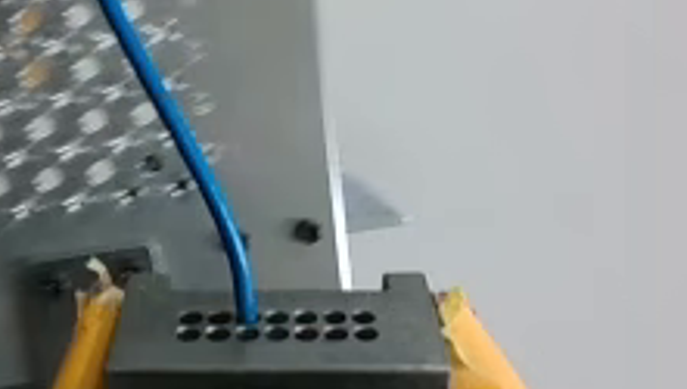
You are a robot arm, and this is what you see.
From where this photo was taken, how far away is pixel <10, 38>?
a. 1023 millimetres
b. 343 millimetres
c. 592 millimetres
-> b.
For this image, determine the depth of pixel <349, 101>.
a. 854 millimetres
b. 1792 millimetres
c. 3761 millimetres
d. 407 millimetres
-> d.
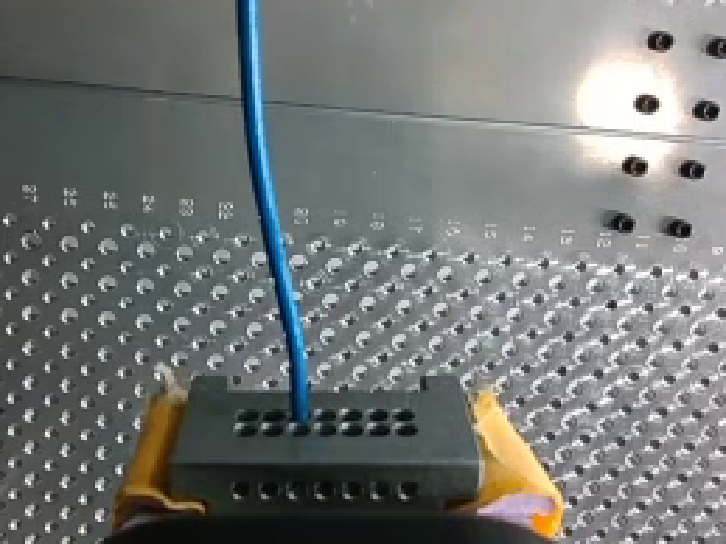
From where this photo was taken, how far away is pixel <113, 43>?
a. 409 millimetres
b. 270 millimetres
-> a.
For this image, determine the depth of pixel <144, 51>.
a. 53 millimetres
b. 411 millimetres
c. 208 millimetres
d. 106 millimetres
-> b.
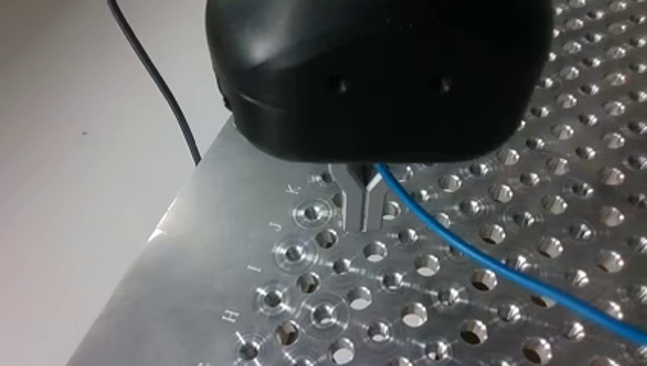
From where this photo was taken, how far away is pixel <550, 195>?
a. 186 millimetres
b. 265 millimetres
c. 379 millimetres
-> a.
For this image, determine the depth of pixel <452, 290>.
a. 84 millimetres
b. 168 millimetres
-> b.
